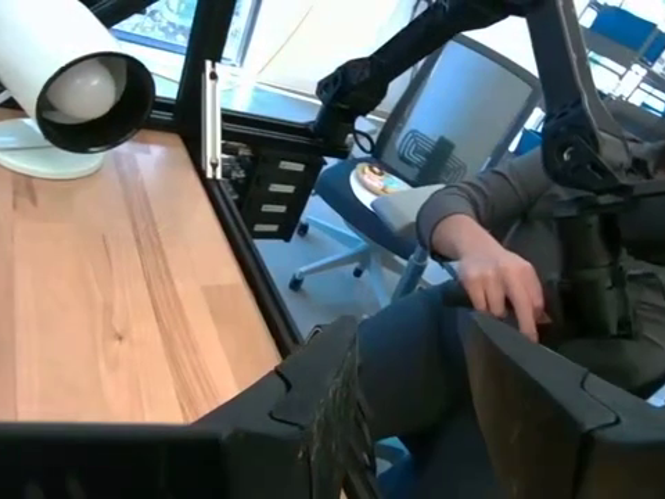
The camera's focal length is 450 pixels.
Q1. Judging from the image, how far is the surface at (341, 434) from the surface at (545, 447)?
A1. A string stretched from the surface at (341, 434) to the surface at (545, 447) would measure 3.5 cm.

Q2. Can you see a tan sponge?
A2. No

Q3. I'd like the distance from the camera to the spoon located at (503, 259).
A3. I can't spot any spoon.

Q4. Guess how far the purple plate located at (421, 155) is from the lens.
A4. I don't see the purple plate anywhere in the frame.

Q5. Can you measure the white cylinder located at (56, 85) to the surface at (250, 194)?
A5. The actual distance between the white cylinder located at (56, 85) and the surface at (250, 194) is close to 39.7 cm.

